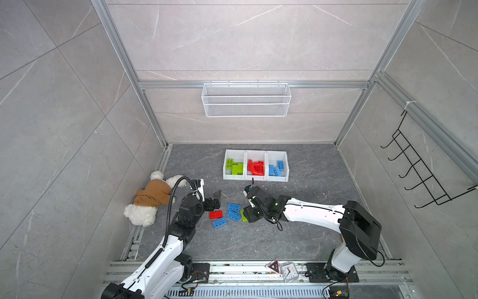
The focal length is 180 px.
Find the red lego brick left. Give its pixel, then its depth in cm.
(213, 214), 89.3 cm
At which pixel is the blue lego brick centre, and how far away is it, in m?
(231, 215), 0.892 m
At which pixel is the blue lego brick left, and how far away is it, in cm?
(217, 224), 87.2 cm
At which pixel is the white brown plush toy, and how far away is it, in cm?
(154, 195), 88.7 cm
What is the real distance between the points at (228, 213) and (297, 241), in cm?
34.6
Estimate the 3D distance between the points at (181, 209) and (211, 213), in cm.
30.1
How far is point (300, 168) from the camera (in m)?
1.108
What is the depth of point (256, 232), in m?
0.858
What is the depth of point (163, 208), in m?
0.939
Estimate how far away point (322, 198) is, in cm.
98.3
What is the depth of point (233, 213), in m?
0.902
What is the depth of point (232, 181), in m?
1.040
